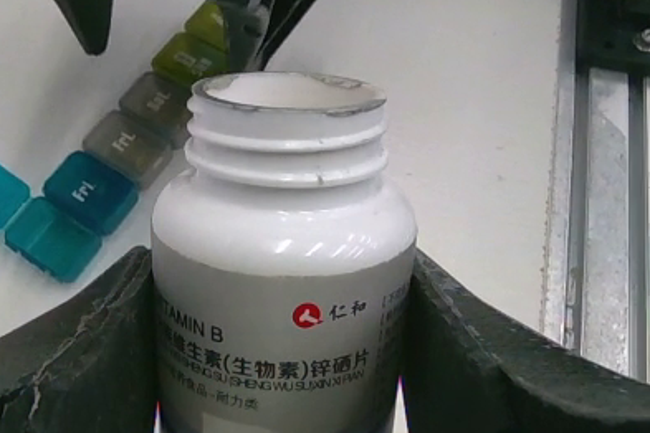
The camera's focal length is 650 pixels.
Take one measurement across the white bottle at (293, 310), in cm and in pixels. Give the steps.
Actual size ~ 4.4 cm
Endpoints: (157, 310), (401, 310)
Apparent size = 401 - 157 = 244 px
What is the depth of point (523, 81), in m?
0.362
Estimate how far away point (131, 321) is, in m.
0.109
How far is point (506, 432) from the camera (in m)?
0.070
